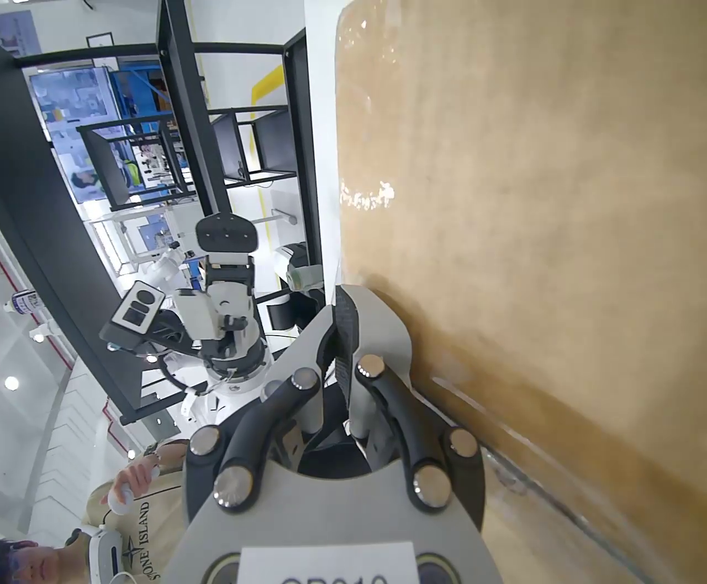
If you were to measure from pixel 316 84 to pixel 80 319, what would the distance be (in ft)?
1.944

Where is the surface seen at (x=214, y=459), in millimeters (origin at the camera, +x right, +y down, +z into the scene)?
(-30, 40, 65)

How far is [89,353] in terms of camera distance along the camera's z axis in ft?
1.668

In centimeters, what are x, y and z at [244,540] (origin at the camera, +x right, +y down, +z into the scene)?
(-1.9, 5.0, 5.3)

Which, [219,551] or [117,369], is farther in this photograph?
[117,369]

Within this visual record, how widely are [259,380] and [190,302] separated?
0.160m

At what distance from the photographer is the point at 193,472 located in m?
0.064

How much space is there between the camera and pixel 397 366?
90mm

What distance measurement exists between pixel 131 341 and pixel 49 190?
54.2 cm

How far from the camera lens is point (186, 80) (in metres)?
0.424

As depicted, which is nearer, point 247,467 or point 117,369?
point 247,467

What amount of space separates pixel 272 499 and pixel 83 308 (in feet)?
2.256

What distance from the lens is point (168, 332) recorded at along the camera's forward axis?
0.292 m

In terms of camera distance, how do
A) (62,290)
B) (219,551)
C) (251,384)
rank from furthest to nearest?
(62,290) > (251,384) > (219,551)

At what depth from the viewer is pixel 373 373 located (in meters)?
0.079

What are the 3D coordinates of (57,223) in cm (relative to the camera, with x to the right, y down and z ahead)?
(-57.4, -14.7, 51.9)

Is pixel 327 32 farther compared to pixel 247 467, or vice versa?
pixel 327 32

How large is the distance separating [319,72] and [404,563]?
47.4 cm

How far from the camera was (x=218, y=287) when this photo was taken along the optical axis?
0.265 metres

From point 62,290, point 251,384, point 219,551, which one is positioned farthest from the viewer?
point 62,290

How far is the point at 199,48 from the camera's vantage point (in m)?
0.588

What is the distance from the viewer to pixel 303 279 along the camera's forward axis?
3.147 feet

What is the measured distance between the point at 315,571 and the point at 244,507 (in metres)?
0.019
